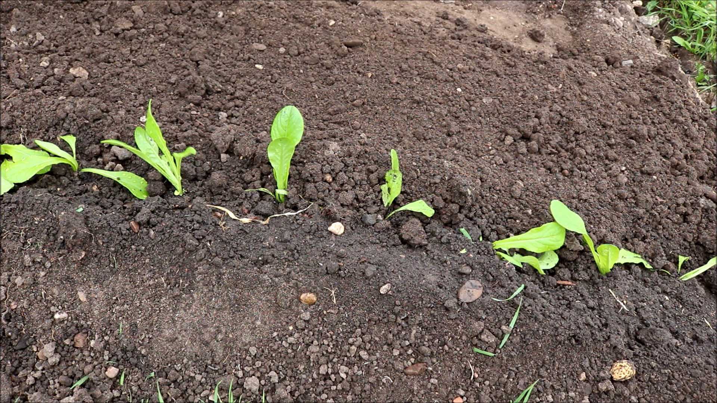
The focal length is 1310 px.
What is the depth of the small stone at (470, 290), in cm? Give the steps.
Edges: (457, 291), (483, 291)
Actual size ≈ 2.6 cm
Apparent size = 483 - 457 = 26 px
Distance from the camera = focal length · actual size / apparent size = 1310 · 2.6 / 26 = 131.0 cm
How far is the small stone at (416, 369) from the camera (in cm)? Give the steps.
Edges: (403, 371), (427, 367)
Actual size ≈ 2.4 cm
Apparent size = √((427 - 403)² + (371 - 367)²) = 24 px
Distance from the camera = focal length · actual size / apparent size = 1310 · 2.4 / 24 = 131.0 cm
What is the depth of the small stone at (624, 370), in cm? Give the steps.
Edges: (609, 370), (635, 370)
Actual size ≈ 2.6 cm
Apparent size = 635 - 609 = 26 px
Distance from the camera = focal length · actual size / apparent size = 1310 · 2.6 / 26 = 131.0 cm
